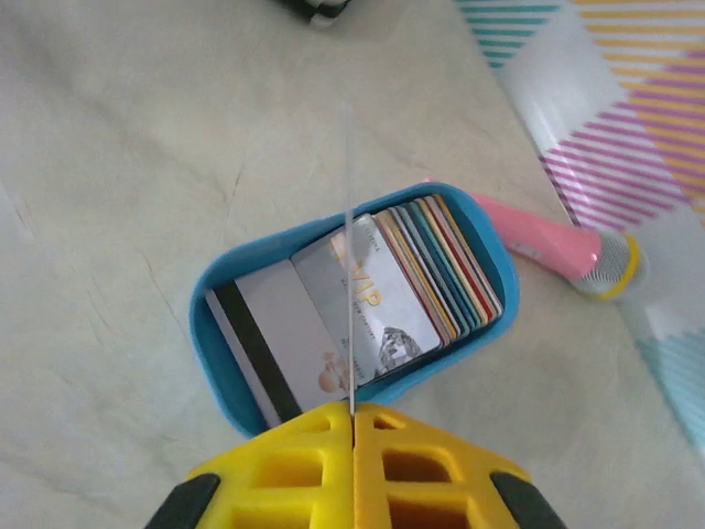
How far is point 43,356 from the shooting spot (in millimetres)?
207

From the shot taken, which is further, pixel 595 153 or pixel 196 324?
pixel 595 153

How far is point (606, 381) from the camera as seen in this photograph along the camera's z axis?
0.324 m

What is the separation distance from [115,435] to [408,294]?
16.5 centimetres

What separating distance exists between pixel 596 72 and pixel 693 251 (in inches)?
5.84

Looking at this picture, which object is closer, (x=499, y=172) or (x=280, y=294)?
(x=280, y=294)

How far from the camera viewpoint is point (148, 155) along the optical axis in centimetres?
25.5

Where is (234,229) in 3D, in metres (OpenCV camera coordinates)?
(-0.068, -0.022, 0.259)

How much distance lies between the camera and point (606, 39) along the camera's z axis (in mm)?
310

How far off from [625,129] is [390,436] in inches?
13.35

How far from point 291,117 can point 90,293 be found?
168 mm

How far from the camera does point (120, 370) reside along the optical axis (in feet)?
0.709

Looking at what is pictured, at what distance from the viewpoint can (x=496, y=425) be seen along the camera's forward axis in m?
0.281

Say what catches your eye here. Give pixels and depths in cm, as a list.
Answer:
- pink tube [544, 248]: 30.3 cm
- blue oval tray [214, 332]: 22.8 cm

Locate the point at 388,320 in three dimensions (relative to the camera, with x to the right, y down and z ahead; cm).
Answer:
(2.3, 3.1, 24.6)

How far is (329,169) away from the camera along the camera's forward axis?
29.6cm

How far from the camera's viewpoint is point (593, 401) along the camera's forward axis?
314 mm
